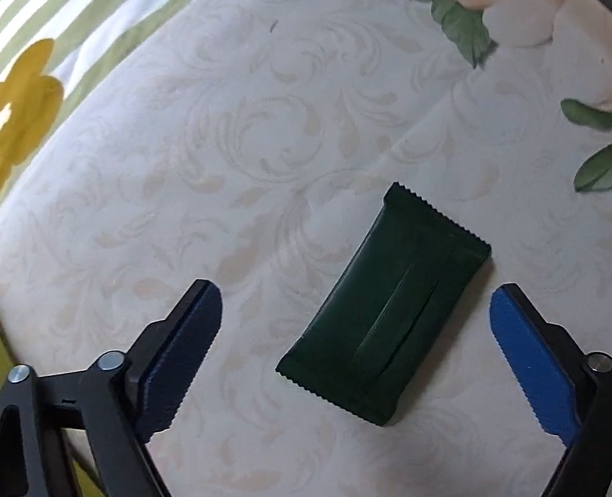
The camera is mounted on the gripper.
Operator: Tell me how far it is between point x=109, y=304 and point x=290, y=311.
1: 15.9 centimetres 2: 9.4 centimetres
Robot: 2
Operator: What's the range from the camera to point x=109, y=304?
1: 16.8 centimetres 2: 9.7 centimetres 3: 50.1 centimetres 4: 29.0 centimetres
Robot: 1
Operator: How far is point x=391, y=127 from me, looking through this camera?
1: 15.9 centimetres 2: 22.3 centimetres 3: 31.3 centimetres
Robot: 1
